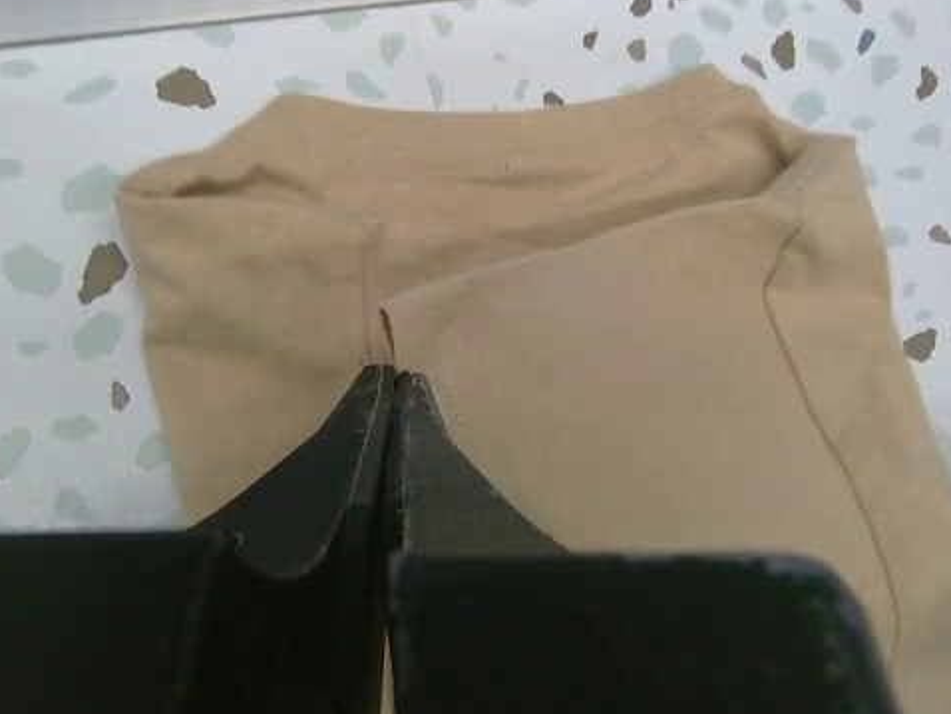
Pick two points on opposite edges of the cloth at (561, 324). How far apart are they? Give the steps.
True size ≈ 29.1 cm
Edges: (119, 192), (929, 434)
Size in pixels = √((929 - 119)² + (434 - 192)²) = 845 px
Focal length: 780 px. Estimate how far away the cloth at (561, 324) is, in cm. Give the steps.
Depth = focal length · true size / size in pixels = 780 · 29.1 / 845 = 26.9 cm
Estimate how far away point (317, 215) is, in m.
0.250
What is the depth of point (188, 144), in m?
0.257
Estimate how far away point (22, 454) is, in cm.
21.7
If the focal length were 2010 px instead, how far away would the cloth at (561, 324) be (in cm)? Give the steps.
Depth = focal length · true size / size in pixels = 2010 · 29.1 / 845 = 69.2 cm
